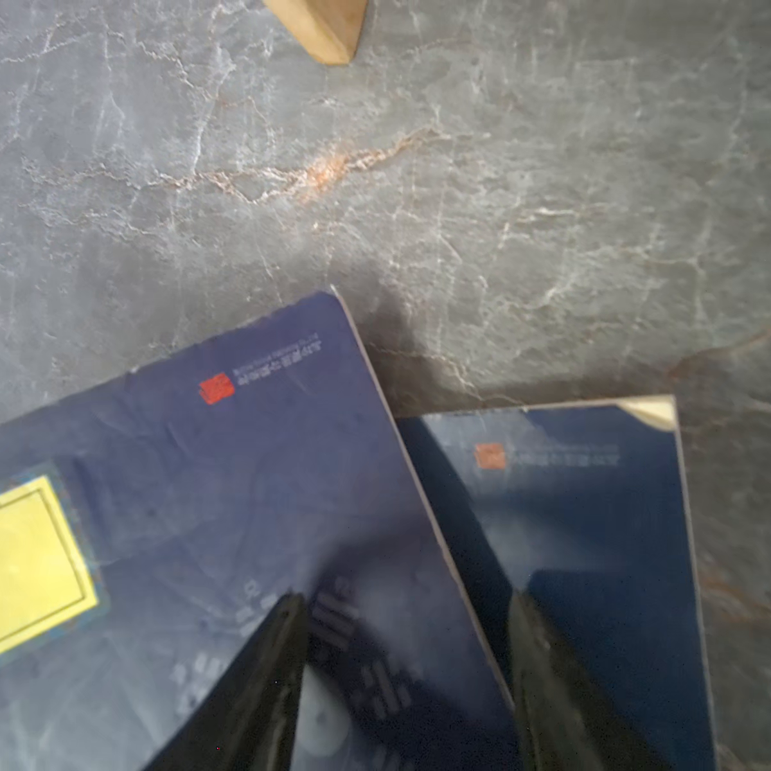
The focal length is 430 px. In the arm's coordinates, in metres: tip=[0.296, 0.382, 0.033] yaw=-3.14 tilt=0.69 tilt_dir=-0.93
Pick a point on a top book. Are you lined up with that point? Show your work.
Top book: at (183, 500)
Where the gripper would land if it went straight down: (402, 618)
Gap right in the picture ≈ -0.047 m
Gap up in the picture ≈ 0.023 m
Picture right, in the arm's axes = (cos(yaw), sin(yaw)) = (cos(-3.14), sin(-3.14)) = (-1.000, -0.002)
Picture up, in the arm's axes = (-sin(yaw), cos(yaw)) = (0.002, -1.000)
Move = gap right · picture right + gap up · picture up = -0.047 · (-1.000, -0.002) + 0.023 · (0.002, -1.000) = (0.047, -0.023) m
New position = tip + move = (0.296, 0.382) + (0.047, -0.023) = (0.343, 0.359) m
Distance to move = √(0.047² + (-0.023)²) = 0.052 m
Lined up (within 0.02 m)? 0.052 ≥ 0.02, so no
